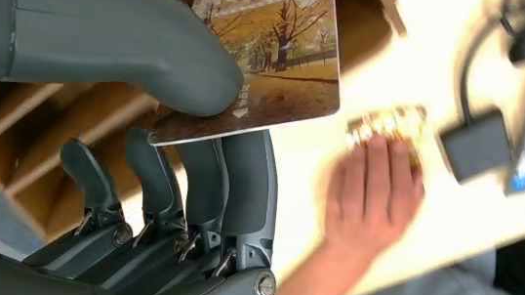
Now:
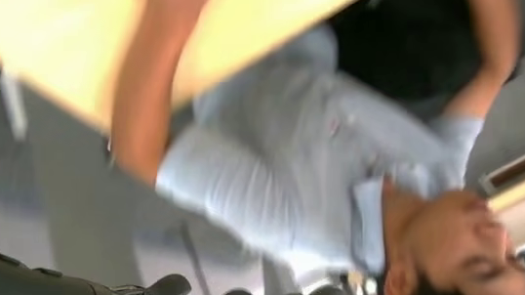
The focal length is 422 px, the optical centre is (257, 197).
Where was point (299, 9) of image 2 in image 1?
[456, 242]
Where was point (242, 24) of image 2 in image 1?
[392, 253]
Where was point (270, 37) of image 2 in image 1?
[421, 263]
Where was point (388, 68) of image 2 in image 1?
out of view
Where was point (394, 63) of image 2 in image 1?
out of view
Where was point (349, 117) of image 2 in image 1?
out of view
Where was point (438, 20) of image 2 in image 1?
out of view
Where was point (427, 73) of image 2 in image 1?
out of view
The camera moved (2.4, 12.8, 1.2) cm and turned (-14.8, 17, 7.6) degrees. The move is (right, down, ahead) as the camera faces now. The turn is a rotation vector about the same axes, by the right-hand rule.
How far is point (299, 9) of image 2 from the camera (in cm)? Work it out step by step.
Match in image 1: (456, 242)
Lens distortion: small
Without the rotation = (456, 242) rotated by (14.8, -17, -7.6) degrees = (316, 116)
Parallax in y = 116 - 9 = 107 px
Pixels from centre = 116 - 197 = -81 px
Depth = (focal length * move down - pixels from centre * move ahead) / parallax = (422 * 12.8 - (-81) * 1.2) / 107 = (5401.6 - (-97.2)) / 107 = 5498.8 / 107 = 51.4 cm
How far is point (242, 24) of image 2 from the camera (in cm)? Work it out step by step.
Match in image 1: (392, 253)
Lens distortion: small
Without the rotation = (392, 253) rotated by (14.8, -17, -7.6) degrees = (261, 133)
Parallax in y = 133 - 24 = 109 px
Pixels from centre = 133 - 197 = -64 px
Depth = (focal length * move down - pixels from centre * move ahead) / parallax = (422 * 12.8 - (-64) * 1.2) / 109 = (5401.6 - (-76.8)) / 109 = 5478.4 / 109 = 50.3 cm
